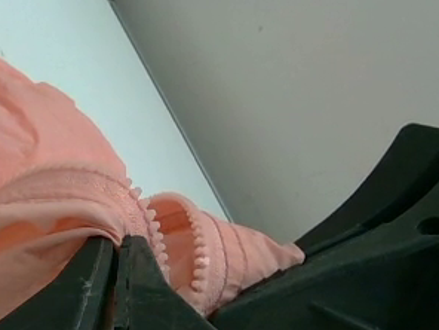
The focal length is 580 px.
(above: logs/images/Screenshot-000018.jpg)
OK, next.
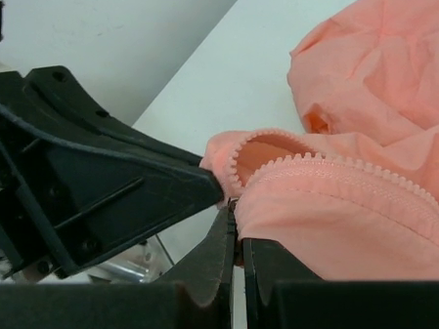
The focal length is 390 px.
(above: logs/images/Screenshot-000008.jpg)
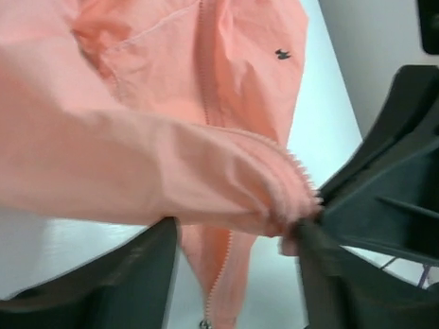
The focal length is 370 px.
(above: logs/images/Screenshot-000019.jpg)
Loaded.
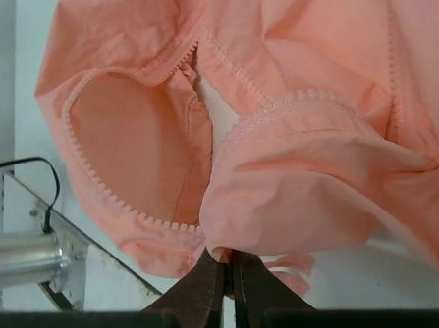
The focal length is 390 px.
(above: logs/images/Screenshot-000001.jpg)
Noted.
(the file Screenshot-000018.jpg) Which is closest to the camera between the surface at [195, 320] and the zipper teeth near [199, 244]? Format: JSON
{"value": "surface at [195, 320]"}
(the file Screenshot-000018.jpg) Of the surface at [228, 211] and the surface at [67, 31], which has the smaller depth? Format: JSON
{"value": "surface at [67, 31]"}
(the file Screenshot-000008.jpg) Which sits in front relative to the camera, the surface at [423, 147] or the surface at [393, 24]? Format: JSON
{"value": "surface at [423, 147]"}
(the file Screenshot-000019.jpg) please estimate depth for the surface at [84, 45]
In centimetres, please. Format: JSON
{"value_cm": 28.1}
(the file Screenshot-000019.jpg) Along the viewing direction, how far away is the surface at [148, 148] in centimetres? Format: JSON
{"value_cm": 12.9}
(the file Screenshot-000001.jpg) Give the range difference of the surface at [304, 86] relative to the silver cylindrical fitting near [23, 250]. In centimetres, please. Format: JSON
{"value_cm": -25.9}
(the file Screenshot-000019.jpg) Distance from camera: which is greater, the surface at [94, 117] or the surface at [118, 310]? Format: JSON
{"value": "surface at [94, 117]"}
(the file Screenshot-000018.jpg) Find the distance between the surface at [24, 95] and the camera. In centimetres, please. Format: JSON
{"value_cm": 45.6}
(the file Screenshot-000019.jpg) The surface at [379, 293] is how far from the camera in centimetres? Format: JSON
{"value_cm": 6.7}
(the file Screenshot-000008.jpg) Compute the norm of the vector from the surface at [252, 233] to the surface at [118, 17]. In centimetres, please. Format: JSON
{"value_cm": 70.2}
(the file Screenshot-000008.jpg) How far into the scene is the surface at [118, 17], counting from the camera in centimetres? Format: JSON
{"value_cm": 71.9}
